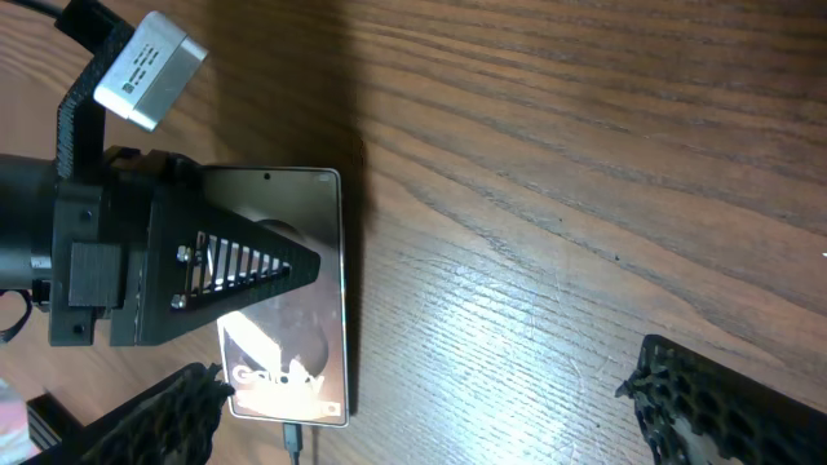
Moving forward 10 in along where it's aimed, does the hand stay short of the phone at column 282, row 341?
no
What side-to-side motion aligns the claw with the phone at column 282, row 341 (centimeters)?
7.5 cm left
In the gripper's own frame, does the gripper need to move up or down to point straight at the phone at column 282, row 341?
down
